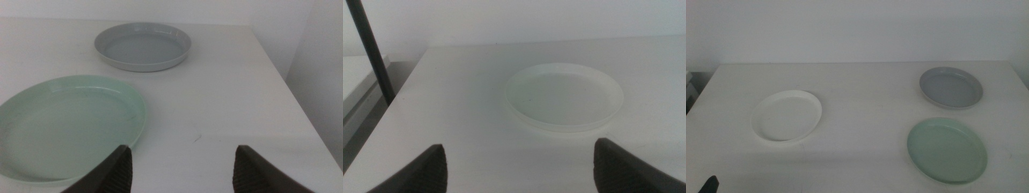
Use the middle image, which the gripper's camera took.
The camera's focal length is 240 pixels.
- Which do the jaws come closer to, the white bowl seen at (565, 96) or the dark slanted pole seen at (372, 51)?
- the white bowl
